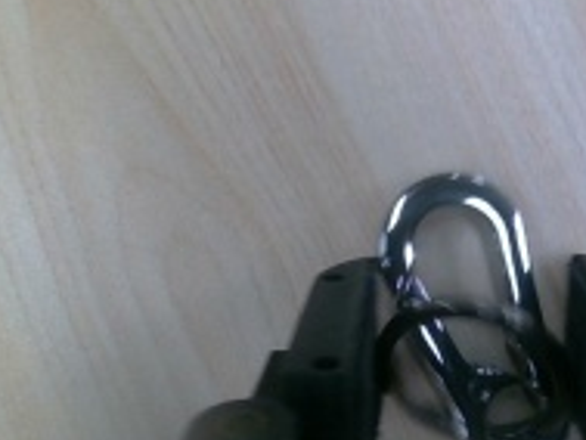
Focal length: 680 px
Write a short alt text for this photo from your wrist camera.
A shiny metal clip sits between black gripper fingers above a pale wood-grain surface.
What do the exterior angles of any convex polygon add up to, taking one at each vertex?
They always add up to 360 degrees.
What's the depth of the shiny metal snap hook at 451,184 in this frame?
about 10.8 centimetres
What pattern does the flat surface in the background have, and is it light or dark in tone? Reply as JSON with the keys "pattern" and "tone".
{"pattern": "wood grain", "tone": "light"}
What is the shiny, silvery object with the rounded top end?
A metal snap hook (carabiner)
